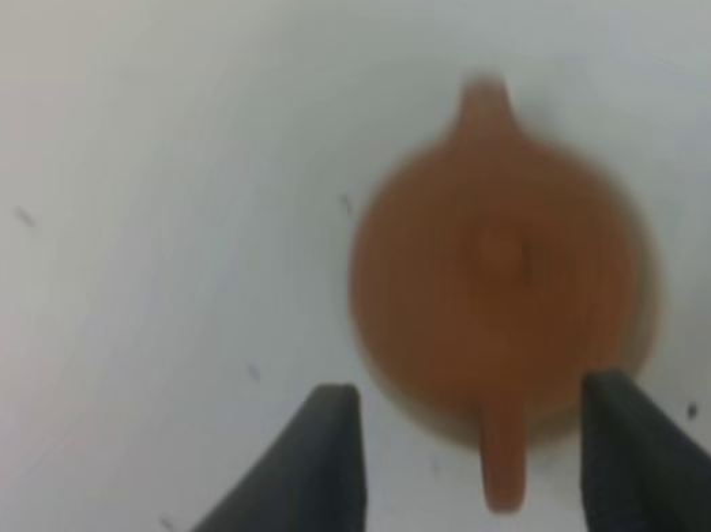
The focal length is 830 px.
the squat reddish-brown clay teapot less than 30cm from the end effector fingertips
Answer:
Yes
